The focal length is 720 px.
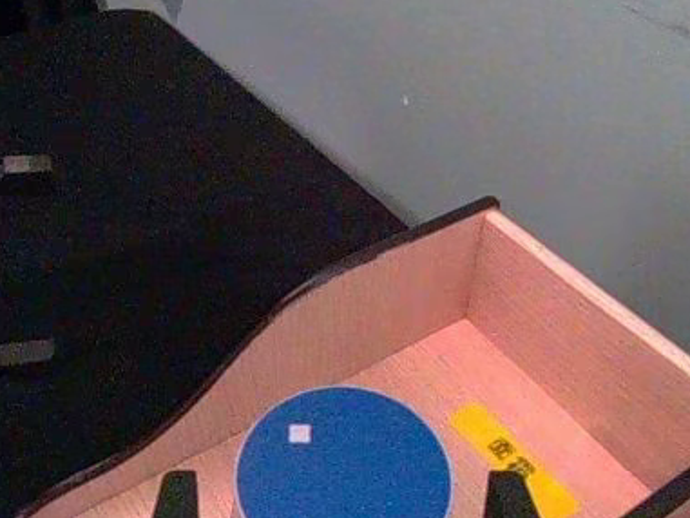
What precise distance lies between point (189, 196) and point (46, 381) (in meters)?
0.169

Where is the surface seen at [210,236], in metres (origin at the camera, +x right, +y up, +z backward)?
(-0.087, 0.015, -0.457)

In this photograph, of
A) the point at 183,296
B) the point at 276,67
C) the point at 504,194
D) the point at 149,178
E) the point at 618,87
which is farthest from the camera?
the point at 276,67

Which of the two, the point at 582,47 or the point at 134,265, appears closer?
the point at 582,47

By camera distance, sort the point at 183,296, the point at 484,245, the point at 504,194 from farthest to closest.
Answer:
the point at 183,296
the point at 504,194
the point at 484,245

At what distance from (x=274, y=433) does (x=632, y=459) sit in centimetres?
12.6

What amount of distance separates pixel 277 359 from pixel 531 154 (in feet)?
0.621

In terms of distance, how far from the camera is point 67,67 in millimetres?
621

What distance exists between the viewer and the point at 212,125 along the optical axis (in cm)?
55.3

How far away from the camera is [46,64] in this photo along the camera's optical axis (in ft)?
2.056

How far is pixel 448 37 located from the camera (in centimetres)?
37.6

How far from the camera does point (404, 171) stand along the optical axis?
1.514 feet

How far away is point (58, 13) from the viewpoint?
815 mm

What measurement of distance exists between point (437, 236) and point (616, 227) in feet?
0.419

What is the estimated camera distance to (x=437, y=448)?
6.77 inches

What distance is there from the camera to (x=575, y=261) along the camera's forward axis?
14.34 inches

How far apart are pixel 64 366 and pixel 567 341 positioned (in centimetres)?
26.3

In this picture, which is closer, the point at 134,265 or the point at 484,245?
the point at 484,245

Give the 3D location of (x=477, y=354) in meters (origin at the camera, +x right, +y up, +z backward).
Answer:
(0.050, -0.036, -0.276)

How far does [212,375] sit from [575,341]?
0.118m

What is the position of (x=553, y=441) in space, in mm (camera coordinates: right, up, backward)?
(71, -62, -247)

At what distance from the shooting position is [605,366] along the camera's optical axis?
0.753 ft

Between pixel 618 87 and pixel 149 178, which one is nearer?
pixel 618 87
